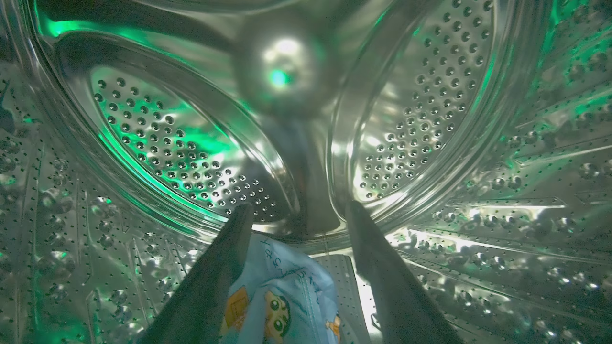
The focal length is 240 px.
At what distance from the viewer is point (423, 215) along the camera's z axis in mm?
283

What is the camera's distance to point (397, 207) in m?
0.285
